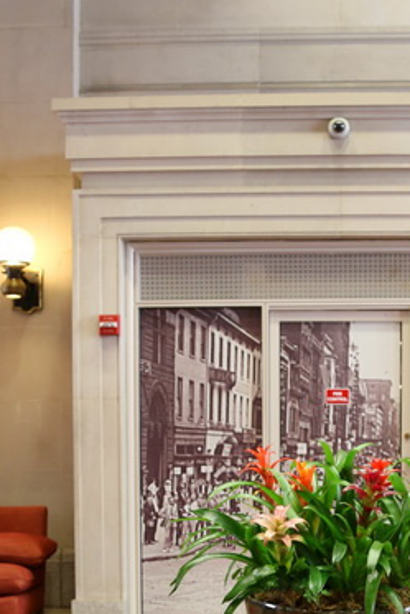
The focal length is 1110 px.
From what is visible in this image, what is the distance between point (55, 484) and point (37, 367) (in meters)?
0.81

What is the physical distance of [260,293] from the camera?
6.97 metres

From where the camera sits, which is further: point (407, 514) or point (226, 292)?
point (226, 292)

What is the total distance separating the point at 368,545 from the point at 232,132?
13.9 ft

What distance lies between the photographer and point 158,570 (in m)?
6.84

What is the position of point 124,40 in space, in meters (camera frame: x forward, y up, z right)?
(7.88, 1.78, -0.53)

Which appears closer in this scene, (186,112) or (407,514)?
(407,514)

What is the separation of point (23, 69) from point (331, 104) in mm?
2320

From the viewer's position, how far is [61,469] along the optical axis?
766 cm

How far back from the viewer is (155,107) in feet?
22.2

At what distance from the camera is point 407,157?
6669 mm

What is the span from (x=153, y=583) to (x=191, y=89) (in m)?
3.33

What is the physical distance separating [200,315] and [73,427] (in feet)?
3.71

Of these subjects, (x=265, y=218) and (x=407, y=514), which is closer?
(x=407, y=514)

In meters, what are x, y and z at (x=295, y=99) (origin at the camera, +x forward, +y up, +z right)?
(6.67, 1.20, 0.54)

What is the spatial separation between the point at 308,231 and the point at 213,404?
122 centimetres

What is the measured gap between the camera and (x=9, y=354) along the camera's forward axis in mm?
7749

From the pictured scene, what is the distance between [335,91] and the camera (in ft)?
24.9

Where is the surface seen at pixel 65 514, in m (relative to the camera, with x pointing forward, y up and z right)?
(7.67, -1.44, -0.97)

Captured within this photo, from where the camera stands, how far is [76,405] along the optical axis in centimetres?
684

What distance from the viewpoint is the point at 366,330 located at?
6897mm
